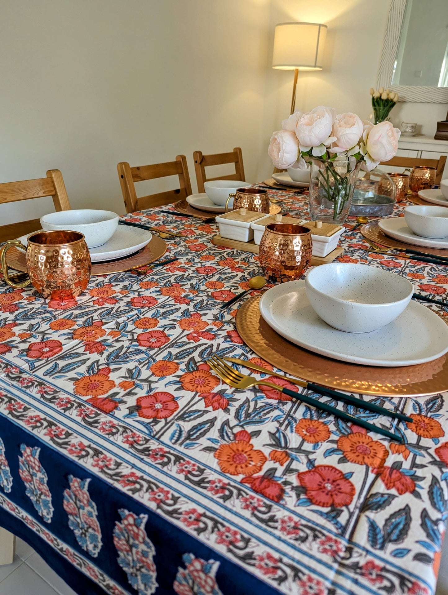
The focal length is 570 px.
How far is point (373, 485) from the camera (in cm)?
58.1
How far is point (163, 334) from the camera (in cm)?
80.5
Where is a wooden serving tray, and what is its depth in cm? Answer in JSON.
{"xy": [256, 249], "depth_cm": 114.7}
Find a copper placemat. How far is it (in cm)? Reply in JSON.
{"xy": [336, 369], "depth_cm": 72.0}
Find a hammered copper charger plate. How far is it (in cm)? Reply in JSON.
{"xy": [104, 266], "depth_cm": 102.0}
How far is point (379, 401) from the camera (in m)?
0.68
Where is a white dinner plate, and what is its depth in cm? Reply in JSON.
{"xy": [117, 244], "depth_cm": 108.9}
